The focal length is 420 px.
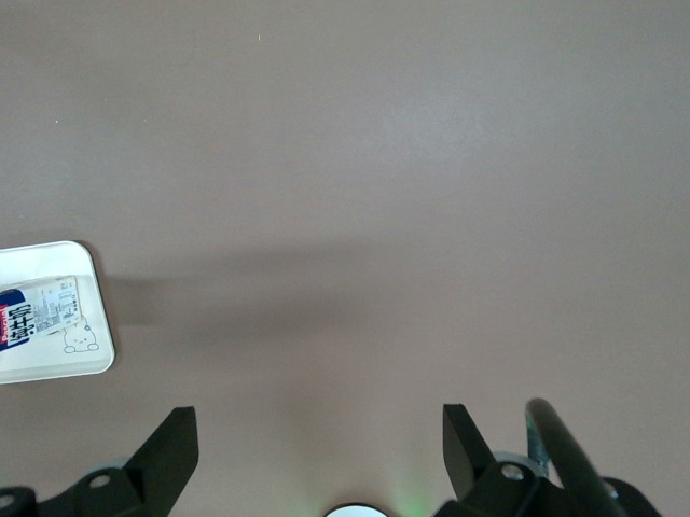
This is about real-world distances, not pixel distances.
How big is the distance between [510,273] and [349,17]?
0.431m

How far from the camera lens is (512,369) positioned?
2.145 ft

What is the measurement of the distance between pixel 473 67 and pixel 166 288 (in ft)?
1.843

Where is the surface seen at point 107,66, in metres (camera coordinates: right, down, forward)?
(-0.348, -0.281, 0.598)

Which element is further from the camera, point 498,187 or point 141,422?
point 141,422

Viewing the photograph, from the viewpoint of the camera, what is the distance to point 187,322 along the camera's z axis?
66.7 centimetres

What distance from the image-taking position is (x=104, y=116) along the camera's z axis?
611 millimetres

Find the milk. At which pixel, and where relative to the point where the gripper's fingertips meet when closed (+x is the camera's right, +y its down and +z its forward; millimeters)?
(38, 312), offset (-416, 13, 405)

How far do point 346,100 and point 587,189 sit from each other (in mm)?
367

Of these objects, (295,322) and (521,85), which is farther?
(295,322)

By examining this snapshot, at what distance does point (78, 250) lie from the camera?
642 millimetres

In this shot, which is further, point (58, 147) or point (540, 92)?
point (58, 147)

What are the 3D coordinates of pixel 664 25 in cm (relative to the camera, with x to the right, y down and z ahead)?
(42.0, -31.2, 55.0)

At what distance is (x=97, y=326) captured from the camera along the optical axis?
666 mm

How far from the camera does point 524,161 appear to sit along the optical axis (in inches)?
23.33

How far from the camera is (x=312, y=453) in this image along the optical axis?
0.702m

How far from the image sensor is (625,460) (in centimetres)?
67.3

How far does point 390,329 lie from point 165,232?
379mm
